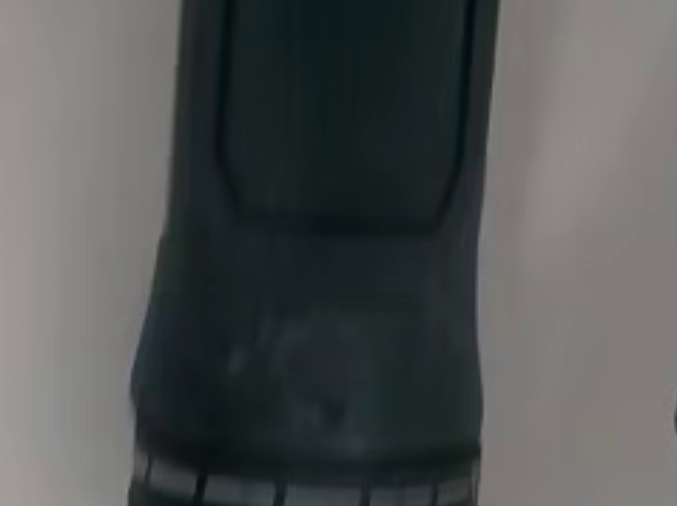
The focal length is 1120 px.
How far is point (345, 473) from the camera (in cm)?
10.1
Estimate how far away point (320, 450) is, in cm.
10.1
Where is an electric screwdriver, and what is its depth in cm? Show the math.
Position in the image: (305, 370)
Edges: (154, 273), (472, 291)
Size in pixels = √((472 − 154)² + (291 − 273)²) = 319 px
True size ≈ 3.1 cm
Distance from the camera = focal length × true size / size in pixels = 1120 × 3.1 / 319 = 10.9 cm
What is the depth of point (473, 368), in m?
0.109
